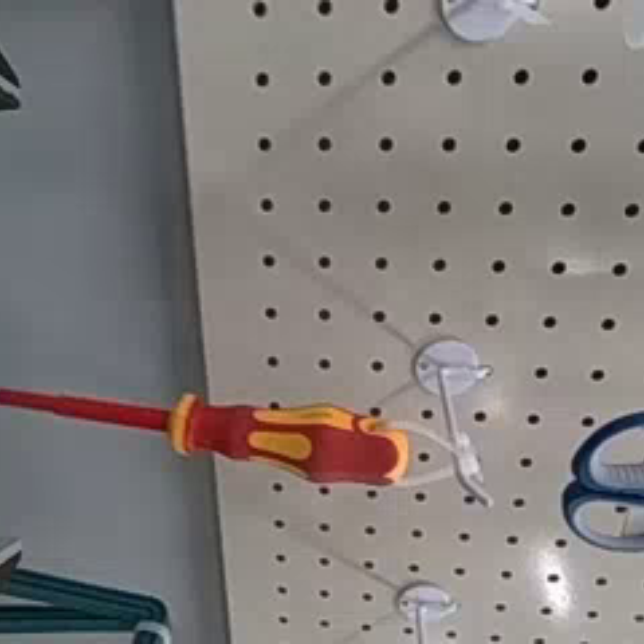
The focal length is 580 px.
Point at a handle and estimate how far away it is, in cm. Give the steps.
Location: (326, 444)
Edges: (169, 432), (410, 450)
Apparent span = sqrt((410 - 169)^2 + (450 - 432)^2) = 242 px
True span: about 10.4 cm
Depth = focal length * true span / apparent span = 580 * 10.4 / 242 = 24.9 cm
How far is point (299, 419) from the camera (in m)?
0.24
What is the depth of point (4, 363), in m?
0.38
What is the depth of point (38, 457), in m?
0.41
